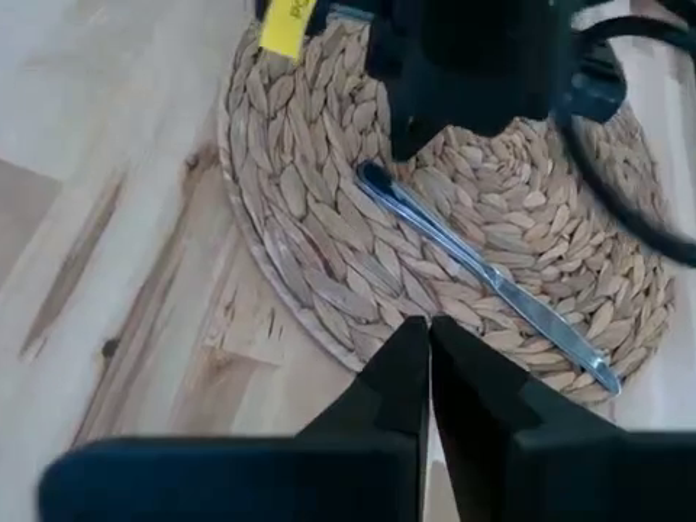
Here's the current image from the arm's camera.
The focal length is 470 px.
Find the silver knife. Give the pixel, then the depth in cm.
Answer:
[480, 276], 28.6 cm
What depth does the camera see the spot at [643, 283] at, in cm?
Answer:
33.4
